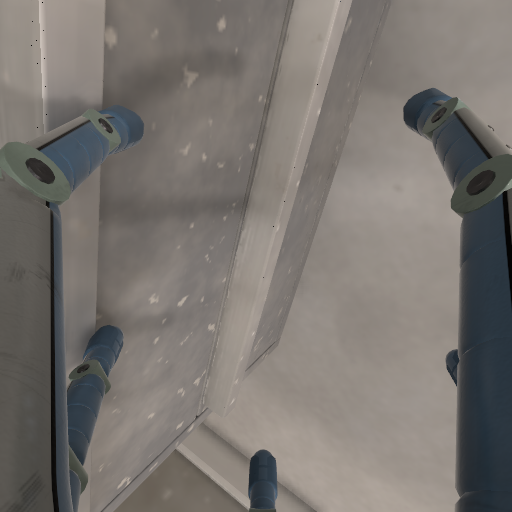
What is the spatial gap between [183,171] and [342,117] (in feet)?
0.90

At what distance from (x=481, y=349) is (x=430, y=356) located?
67.7 cm

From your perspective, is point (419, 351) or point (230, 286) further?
point (419, 351)

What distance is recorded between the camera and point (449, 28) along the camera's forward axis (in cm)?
49.9

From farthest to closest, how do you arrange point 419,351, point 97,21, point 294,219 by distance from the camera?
point 419,351 → point 294,219 → point 97,21

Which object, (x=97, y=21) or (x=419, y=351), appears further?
(x=419, y=351)

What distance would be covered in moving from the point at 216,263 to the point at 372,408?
57.0 cm

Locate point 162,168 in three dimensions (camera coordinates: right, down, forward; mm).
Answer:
(-57, -53, 224)

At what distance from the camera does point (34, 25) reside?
0.356ft

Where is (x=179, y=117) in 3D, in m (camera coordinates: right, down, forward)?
(-0.045, -0.082, 0.218)

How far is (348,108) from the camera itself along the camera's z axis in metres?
0.45

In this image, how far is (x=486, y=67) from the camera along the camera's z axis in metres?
0.49

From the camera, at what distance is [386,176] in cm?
59.6

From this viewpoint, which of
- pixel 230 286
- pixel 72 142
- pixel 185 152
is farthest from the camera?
pixel 230 286

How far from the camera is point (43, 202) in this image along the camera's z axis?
0.07 metres

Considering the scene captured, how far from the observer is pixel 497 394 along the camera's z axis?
4.2cm

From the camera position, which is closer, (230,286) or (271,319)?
(230,286)

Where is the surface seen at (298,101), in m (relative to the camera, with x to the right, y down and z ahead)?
(0.033, -0.119, 0.282)

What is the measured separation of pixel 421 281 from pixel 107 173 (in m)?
0.56

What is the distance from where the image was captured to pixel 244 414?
947 millimetres

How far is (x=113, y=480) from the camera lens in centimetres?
34.5

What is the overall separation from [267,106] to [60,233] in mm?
261

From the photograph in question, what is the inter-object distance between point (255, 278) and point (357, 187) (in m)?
0.35
